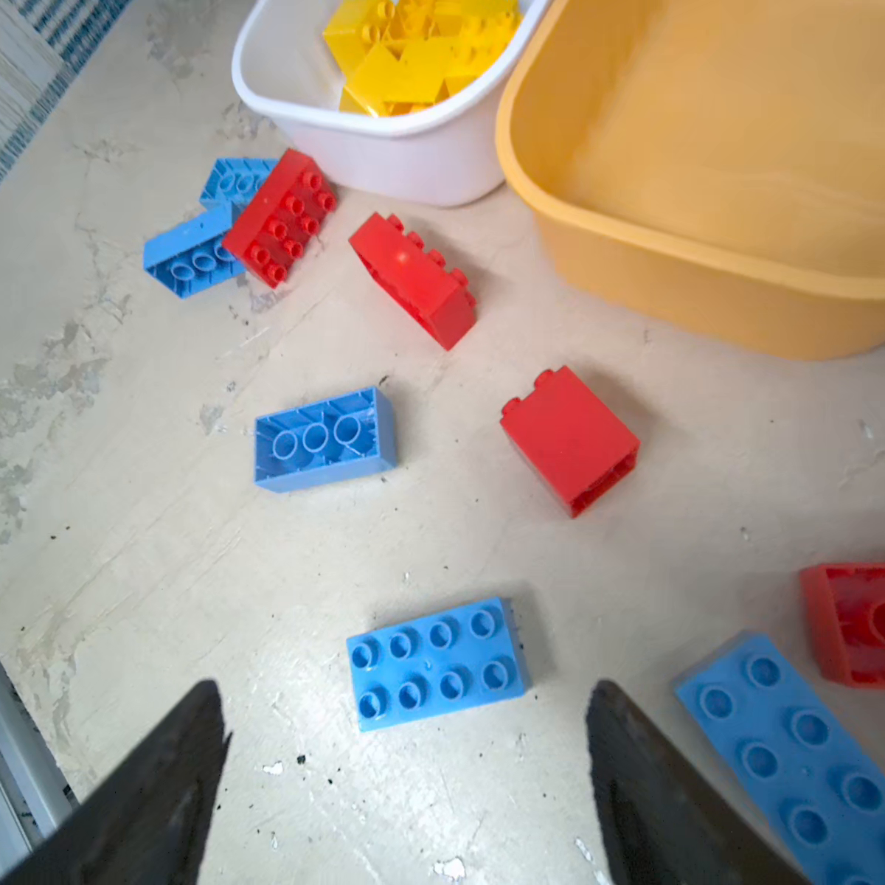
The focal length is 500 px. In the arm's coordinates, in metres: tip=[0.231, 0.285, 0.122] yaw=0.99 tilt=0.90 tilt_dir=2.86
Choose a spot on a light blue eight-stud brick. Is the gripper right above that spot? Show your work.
Light blue eight-stud brick: at (439, 663)
Going straight down, the gripper lands at: (496, 692)
Error right in the image ≈ -0.022 m
Error up in the image ≈ 0.008 m
Image right, in the arm's axes = (cos(yaw), sin(yaw)) = (cos(0.99), sin(0.99)) = (0.549, 0.836)
Image up, in the arm's axes = (-sin(yaw), cos(yaw)) = (-0.836, 0.549)
Move = error right · image right + error up · image up = -0.022 · (0.549, 0.836) + 0.008 · (-0.836, 0.549) = (-0.019, -0.014) m
New position = tip + move = (0.231, 0.285) + (-0.019, -0.014) = (0.212, 0.271) m
Distance to move = √((-0.019)² + (-0.014)²) = 0.024 m
Lined up (within 0.02 m)? 0.024 ≥ 0.02, so no
